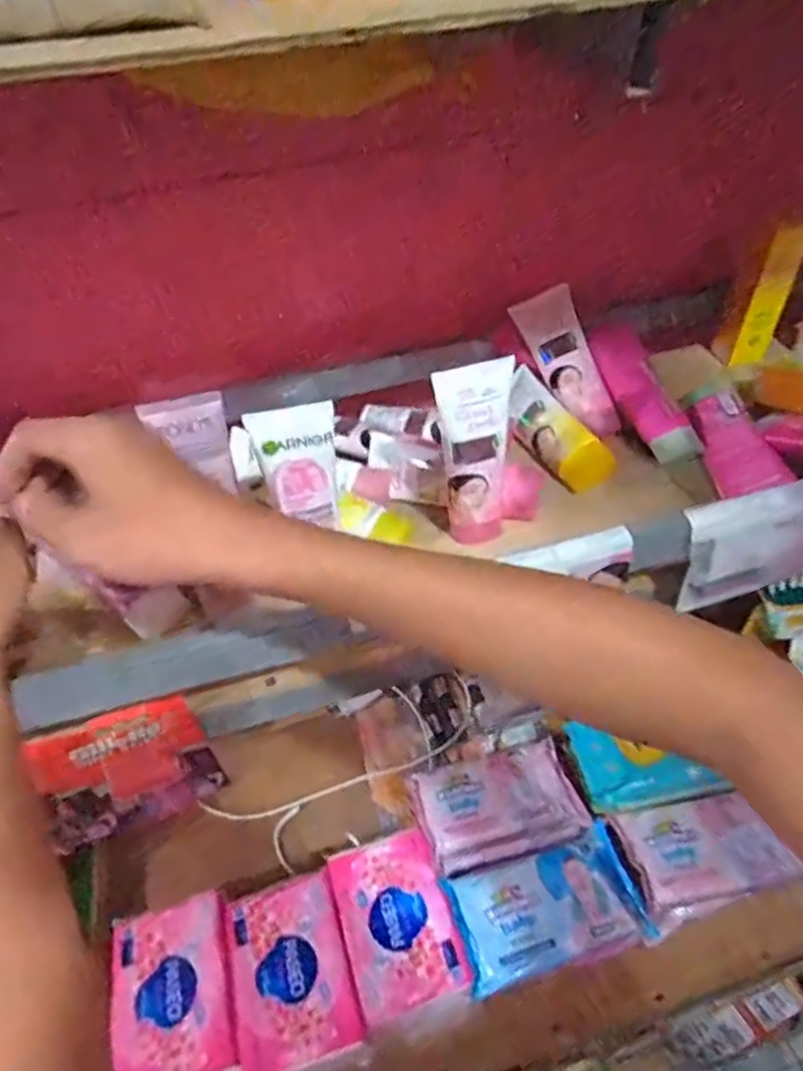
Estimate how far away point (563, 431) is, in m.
0.58
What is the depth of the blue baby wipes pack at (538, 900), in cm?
63.7
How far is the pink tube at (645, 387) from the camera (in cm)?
60.6
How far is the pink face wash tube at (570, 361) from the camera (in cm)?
62.6
